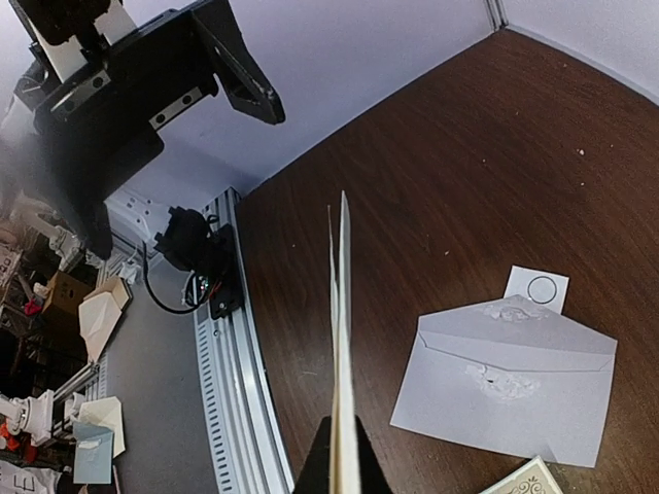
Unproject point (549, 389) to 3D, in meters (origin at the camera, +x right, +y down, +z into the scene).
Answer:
(0.209, 0.141, 0.276)

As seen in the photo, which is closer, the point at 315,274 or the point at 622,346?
the point at 622,346

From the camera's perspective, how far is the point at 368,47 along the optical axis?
608mm

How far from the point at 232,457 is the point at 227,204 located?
0.500 metres

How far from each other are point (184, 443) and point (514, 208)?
582 mm

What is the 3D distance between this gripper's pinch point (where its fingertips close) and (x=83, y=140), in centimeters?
19.2

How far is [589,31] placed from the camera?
0.402 meters

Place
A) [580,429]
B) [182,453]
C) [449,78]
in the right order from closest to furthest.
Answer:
[580,429] → [182,453] → [449,78]

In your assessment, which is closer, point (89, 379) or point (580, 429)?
point (580, 429)

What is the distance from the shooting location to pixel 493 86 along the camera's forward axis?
0.515 meters

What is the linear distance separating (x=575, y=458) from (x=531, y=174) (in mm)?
340

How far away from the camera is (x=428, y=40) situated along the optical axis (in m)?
0.628

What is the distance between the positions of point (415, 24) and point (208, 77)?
58.7 centimetres

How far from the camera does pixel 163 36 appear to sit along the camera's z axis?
14.0 centimetres

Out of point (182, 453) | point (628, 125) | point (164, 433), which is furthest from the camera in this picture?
point (164, 433)

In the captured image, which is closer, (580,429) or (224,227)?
(580,429)

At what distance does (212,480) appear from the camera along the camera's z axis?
0.397 meters

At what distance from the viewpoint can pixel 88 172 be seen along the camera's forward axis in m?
0.160

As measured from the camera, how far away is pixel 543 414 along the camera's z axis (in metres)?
0.267

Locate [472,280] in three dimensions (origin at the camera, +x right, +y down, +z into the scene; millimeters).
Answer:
(158, 41, 379)

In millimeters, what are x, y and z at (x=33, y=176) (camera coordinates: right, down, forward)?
(-131, -30, 111)

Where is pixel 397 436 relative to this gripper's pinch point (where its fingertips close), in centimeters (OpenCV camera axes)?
(6.6, 14.9, 23.6)

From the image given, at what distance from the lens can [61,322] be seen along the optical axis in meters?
2.279

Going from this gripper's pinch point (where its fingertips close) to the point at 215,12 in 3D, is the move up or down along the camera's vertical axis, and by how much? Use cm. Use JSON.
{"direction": "up", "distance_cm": 16.8}

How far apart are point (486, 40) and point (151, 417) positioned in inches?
38.42

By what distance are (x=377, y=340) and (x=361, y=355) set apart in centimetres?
2.6

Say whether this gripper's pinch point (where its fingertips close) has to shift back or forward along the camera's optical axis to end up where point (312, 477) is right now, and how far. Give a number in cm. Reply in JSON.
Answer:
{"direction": "back", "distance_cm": 3.0}
